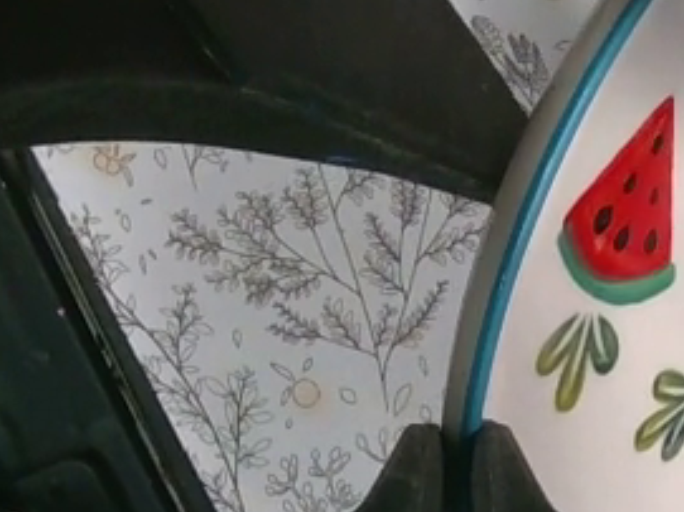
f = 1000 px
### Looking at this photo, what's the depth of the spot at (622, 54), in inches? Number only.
5.6

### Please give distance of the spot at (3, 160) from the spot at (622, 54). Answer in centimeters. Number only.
23.8

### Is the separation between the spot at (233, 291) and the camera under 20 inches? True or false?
true

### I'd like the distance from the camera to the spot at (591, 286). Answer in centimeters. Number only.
15.9

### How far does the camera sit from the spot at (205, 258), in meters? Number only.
0.322

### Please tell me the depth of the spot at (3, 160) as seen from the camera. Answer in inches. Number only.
13.0

